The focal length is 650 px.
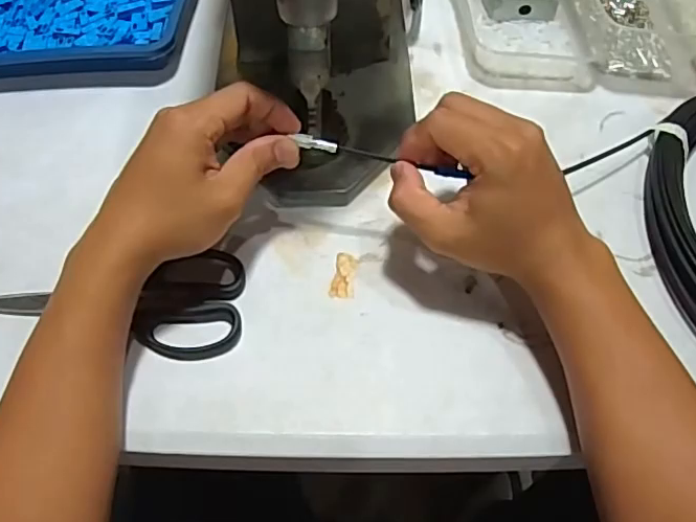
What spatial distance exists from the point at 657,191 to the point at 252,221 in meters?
0.30

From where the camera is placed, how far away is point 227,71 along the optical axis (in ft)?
1.63

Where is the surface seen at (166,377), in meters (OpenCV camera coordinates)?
(-0.112, 0.071, 0.383)

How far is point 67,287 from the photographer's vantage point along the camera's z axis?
33.5cm

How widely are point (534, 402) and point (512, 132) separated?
0.537 feet

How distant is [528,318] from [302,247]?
0.16 m

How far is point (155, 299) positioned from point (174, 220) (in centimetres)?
8.4

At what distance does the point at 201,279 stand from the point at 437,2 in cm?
34.6

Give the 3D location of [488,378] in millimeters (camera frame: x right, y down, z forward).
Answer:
(87, 71, 386)

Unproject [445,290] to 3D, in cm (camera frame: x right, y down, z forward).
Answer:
(6.4, 1.9, 42.3)

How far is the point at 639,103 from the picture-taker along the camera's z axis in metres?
0.52

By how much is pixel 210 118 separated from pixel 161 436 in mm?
189

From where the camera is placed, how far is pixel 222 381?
1.259 feet

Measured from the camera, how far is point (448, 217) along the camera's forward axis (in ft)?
1.19

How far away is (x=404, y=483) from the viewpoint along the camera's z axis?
106.0cm

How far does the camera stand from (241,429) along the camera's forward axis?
36.8 cm

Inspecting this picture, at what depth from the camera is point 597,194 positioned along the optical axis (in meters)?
0.47

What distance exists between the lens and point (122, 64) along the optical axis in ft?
1.64
